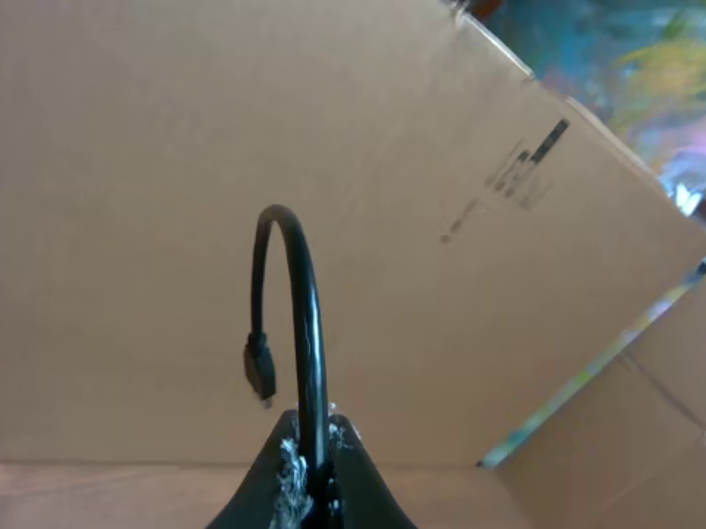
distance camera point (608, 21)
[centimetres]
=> I'd say 135 cm.
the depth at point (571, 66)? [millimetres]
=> 1404 mm or so.
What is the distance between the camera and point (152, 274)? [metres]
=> It's about 0.53 m away.
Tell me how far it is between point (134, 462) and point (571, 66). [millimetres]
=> Somewhere around 1469 mm.
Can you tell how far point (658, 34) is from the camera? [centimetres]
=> Approximately 124 cm.
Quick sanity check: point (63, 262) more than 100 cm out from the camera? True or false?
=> False.
